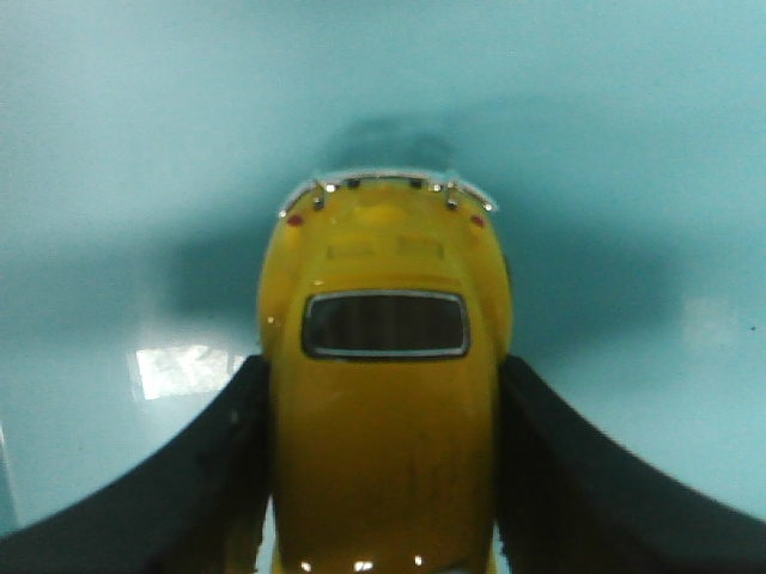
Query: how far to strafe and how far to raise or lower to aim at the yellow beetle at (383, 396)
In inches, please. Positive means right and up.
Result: (0.0, 0.8)
